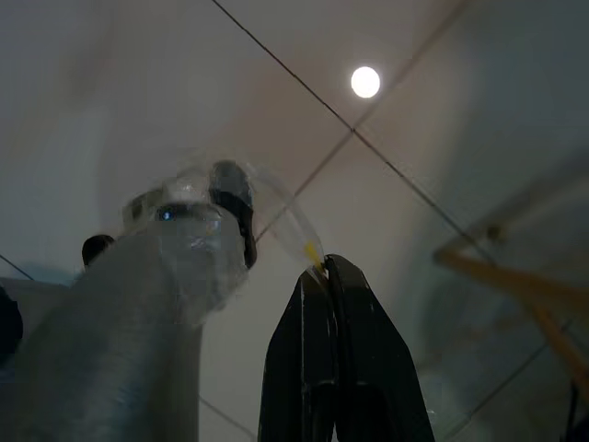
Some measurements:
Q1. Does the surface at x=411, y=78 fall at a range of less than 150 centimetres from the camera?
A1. yep

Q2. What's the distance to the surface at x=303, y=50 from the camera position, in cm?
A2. 61.0

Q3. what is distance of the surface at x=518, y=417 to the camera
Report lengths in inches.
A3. 31.2

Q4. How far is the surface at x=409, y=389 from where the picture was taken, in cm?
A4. 6.5

